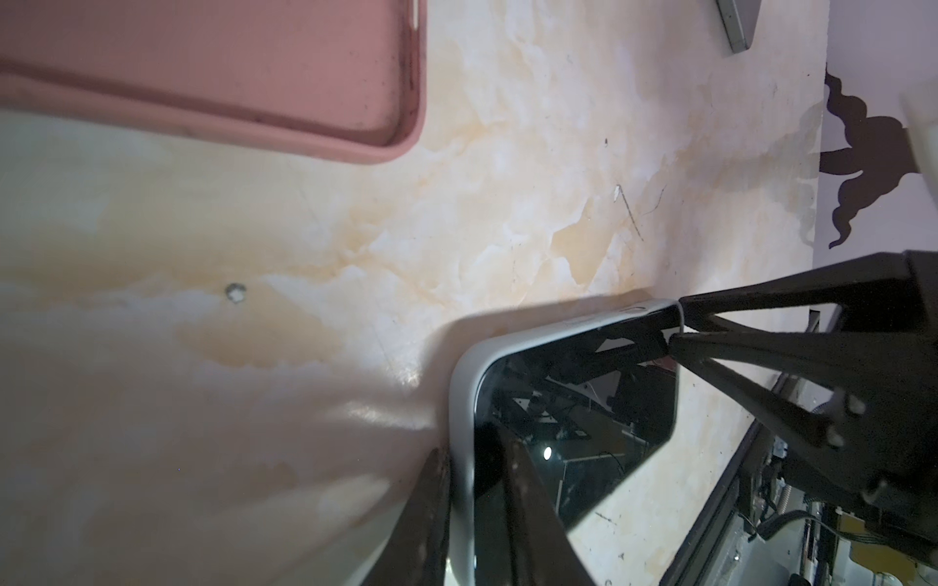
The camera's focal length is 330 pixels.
Taken left-right from the claw, the pale phone case at (459, 406) is located 0.3 cm to the left.
In the gripper's forward direction, the gap from the tips to the pink case at (228, 66) measures 1.1 cm.
The camera is separated from the pale phone case at (459, 406) by 8.9 cm.
The pink case at (228, 66) lies to the gripper's left.
